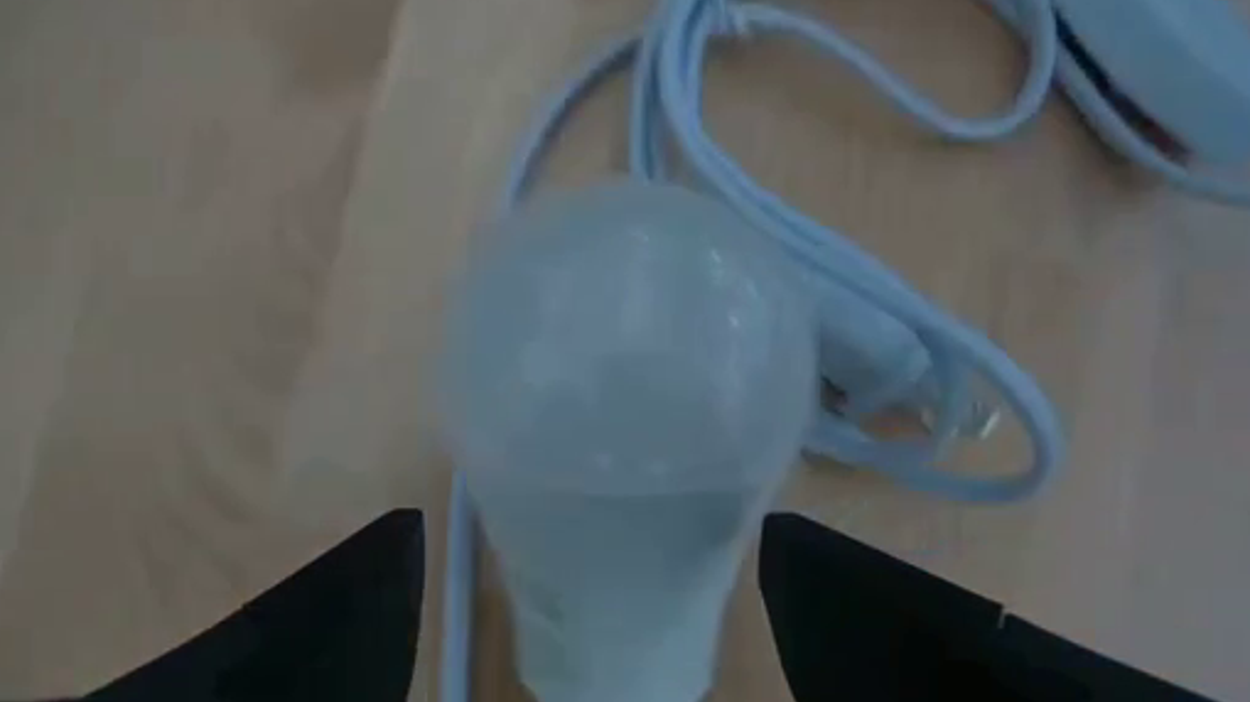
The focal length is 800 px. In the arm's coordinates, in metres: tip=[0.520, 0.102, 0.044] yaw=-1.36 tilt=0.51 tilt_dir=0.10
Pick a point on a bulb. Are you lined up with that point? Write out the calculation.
Bulb: pixel (629, 362)
Where the gripper would land: (583, 539)
Offset right in the picture ≈ 0.005 m
Offset up in the picture ≈ 0.024 m
Picture right, in the arm's axes = (cos(yaw), sin(yaw)) = (cos(-1.36), sin(-1.36)) = (0.209, -0.978)
Picture up, in the arm's axes = (-sin(yaw), cos(yaw)) = (0.978, 0.209)
Move = offset right * picture right + offset up * picture up = 0.005 * (0.209, -0.978) + 0.024 * (0.978, 0.209) = (0.025, 0.000) m
New position = tip + move = (0.520, 0.102) + (0.025, 0.000) = (0.545, 0.102) m
Distance to move = sqrt(0.025^2 + 0.000^2) = 0.025 m
Lined up (within 0.02 m)? 0.025 >= 0.02, so no
